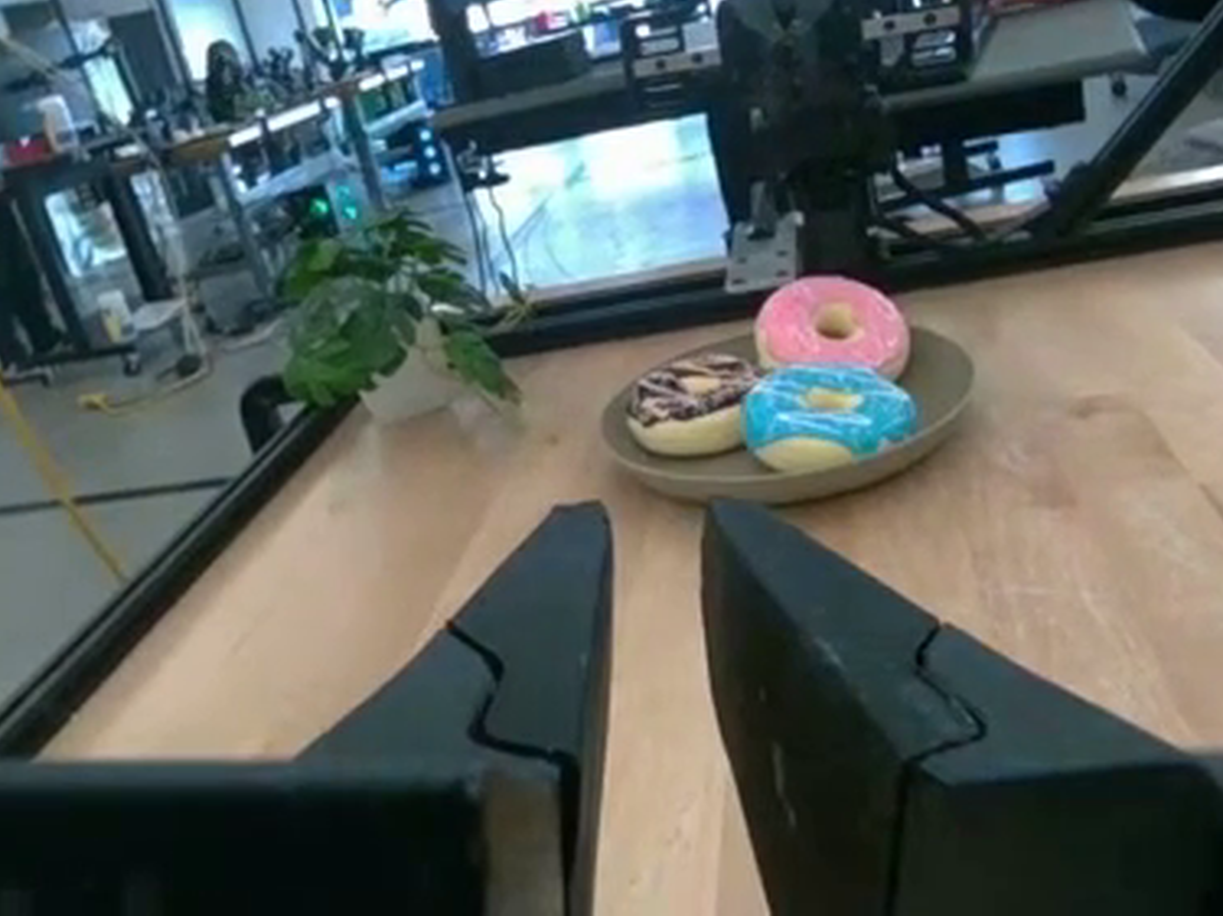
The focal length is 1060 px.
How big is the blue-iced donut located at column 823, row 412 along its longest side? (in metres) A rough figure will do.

Roughly 0.08 metres

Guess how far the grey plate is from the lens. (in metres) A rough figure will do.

Roughly 0.52 metres

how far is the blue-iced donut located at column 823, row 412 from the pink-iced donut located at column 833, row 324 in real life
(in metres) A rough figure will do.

Roughly 0.09 metres

